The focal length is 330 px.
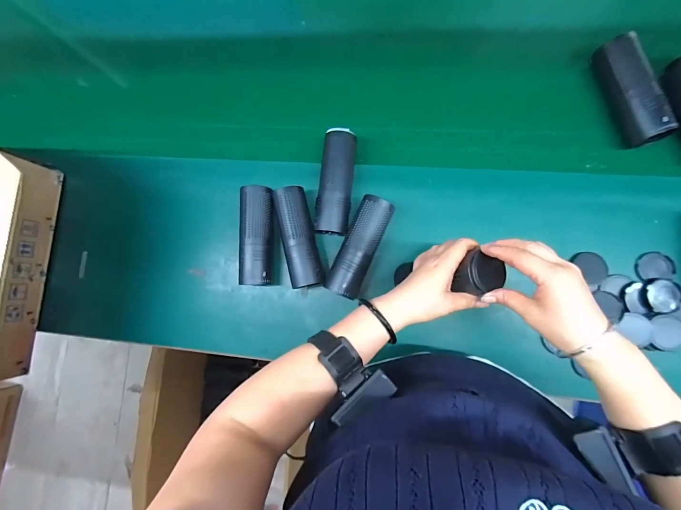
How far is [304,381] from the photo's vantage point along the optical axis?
31.6 centimetres

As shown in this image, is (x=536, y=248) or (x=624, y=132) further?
(x=624, y=132)

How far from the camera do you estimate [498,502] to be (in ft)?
0.541

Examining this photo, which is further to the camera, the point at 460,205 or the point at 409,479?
the point at 460,205

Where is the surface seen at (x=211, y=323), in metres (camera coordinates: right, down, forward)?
(-0.231, 0.122, 0.588)

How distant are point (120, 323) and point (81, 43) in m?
1.294

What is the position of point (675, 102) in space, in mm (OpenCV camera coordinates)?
(524, -239, 515)

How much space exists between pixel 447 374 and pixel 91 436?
5.253 ft

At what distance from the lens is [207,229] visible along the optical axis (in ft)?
1.982

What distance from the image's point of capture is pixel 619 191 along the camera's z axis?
516mm

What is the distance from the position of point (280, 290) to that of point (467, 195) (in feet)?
1.182

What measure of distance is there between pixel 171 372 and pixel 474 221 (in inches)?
35.82

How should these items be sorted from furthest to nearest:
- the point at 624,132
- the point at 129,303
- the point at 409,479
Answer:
the point at 129,303
the point at 624,132
the point at 409,479

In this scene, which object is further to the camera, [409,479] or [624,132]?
[624,132]

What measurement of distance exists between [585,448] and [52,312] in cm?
83.8

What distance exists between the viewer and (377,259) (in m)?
0.552

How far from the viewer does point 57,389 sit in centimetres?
138.9

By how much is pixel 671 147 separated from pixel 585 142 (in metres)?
0.130

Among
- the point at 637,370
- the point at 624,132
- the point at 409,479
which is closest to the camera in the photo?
the point at 409,479

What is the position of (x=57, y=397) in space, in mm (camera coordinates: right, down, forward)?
(-1183, 595, 1380)

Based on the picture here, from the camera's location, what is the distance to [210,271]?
0.600m

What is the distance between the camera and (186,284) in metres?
0.610

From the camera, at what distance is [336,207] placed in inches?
20.54
